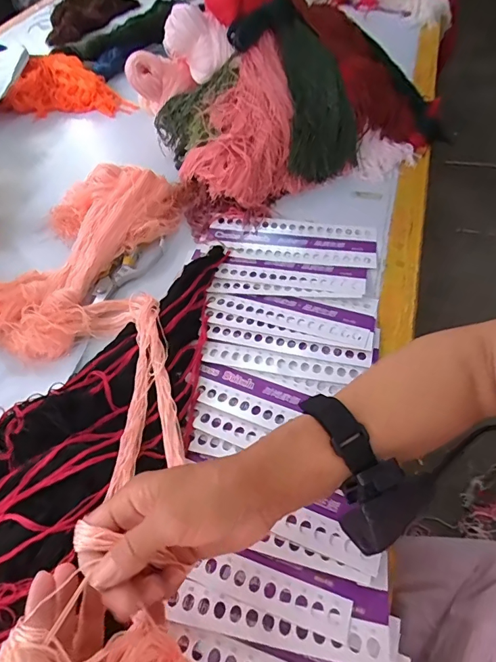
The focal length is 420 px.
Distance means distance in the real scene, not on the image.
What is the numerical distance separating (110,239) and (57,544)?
386mm

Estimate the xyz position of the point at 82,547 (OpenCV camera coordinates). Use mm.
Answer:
(-109, 143, 275)

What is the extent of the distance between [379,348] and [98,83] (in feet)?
2.829

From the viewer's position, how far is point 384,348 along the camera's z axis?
49.5cm

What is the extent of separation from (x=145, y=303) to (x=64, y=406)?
0.163 m

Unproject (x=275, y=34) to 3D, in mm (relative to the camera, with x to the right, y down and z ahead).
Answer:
(41, -451, 637)

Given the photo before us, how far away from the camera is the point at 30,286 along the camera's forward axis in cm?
54.5

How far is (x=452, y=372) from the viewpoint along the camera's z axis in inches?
12.95

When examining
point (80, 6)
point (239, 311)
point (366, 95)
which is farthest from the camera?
point (80, 6)

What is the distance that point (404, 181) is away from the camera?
0.698 meters

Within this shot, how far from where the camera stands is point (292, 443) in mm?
298

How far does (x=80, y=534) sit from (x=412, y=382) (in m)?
0.269

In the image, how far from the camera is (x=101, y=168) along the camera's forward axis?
66.6cm

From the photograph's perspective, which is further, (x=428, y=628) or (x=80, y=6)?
(x=80, y=6)

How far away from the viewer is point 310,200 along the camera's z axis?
67.8 cm

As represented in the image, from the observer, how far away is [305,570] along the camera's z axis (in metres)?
0.361

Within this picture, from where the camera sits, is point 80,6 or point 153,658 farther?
point 80,6

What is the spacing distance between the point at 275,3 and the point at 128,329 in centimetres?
55.5

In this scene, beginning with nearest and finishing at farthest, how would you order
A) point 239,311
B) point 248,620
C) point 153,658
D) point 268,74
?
1. point 153,658
2. point 248,620
3. point 239,311
4. point 268,74

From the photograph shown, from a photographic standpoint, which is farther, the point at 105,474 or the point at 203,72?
the point at 203,72

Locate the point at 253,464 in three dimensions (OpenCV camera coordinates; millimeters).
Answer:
(4, 90, 284)

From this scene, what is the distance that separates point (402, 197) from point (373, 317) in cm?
26.5

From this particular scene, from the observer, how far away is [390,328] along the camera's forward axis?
1.670 ft
